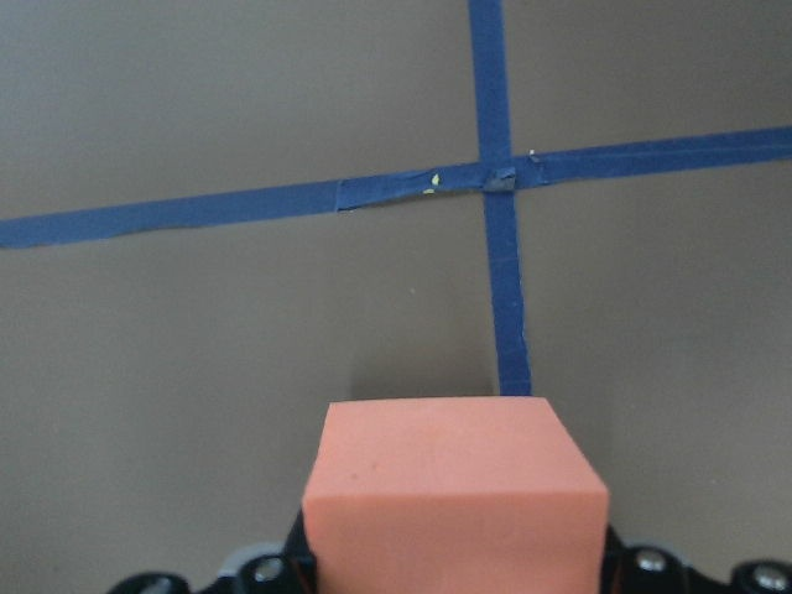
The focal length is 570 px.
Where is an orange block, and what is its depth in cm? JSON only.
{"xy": [438, 495], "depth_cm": 11.3}
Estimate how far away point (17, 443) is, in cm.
18.9
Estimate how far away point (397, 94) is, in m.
0.178
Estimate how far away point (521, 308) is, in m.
0.179
